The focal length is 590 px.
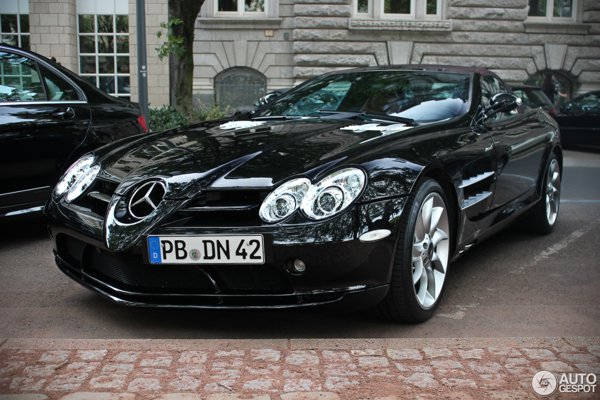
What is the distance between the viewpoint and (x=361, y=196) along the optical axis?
8.46 feet

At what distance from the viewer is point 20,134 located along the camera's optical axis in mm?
4414

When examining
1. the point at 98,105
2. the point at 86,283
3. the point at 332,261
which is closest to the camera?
the point at 332,261

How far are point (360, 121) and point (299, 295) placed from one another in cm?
141

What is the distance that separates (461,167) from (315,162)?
0.98 meters

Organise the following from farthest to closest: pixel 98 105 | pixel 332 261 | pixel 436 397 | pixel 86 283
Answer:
pixel 98 105
pixel 86 283
pixel 332 261
pixel 436 397

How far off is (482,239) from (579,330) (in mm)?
951

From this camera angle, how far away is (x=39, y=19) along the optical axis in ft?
50.4

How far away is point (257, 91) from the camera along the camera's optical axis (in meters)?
16.8

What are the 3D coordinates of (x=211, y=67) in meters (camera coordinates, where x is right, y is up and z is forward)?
(-2.48, 3.69, 16.48)

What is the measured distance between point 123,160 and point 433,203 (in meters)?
1.68

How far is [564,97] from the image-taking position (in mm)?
17641

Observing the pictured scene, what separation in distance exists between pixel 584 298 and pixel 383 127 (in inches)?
60.5

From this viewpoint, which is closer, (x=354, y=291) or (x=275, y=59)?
(x=354, y=291)

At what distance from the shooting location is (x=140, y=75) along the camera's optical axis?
827cm

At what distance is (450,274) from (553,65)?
49.5ft

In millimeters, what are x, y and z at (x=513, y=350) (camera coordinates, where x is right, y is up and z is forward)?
(910, -642, 2508)

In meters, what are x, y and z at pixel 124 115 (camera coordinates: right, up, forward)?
(-1.56, 0.75, 5.26)

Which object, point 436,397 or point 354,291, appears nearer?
point 436,397

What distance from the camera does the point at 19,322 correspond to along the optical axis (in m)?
3.05

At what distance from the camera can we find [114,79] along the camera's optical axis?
1594 centimetres

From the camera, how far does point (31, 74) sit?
4730 millimetres

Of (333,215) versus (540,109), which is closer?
(333,215)
